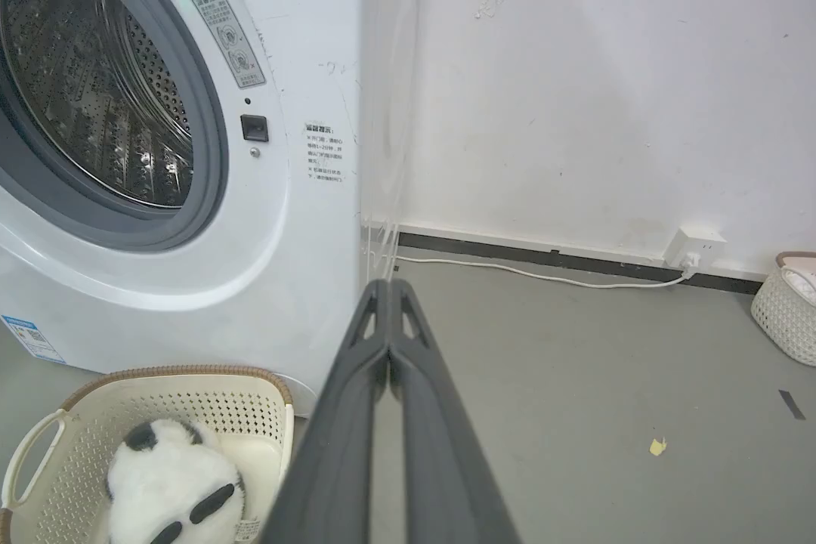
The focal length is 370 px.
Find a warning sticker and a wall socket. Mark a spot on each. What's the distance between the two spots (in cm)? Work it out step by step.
Warning sticker: pixel (27, 333), depth ≈ 59.9 cm
Wall socket: pixel (699, 240), depth ≈ 82.1 cm
Gap across the image ≈ 133.8 cm
Depth gap = 82.1 - 59.9 = 22.2 cm
Total distance = √(gap across the image² + depth gap²) = √(133.8² + 22.2²) = 135.6 cm
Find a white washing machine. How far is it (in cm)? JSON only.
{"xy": [94, 187], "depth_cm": 50.3}
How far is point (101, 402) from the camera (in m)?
0.50
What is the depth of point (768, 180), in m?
0.75
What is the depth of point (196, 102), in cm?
31.6
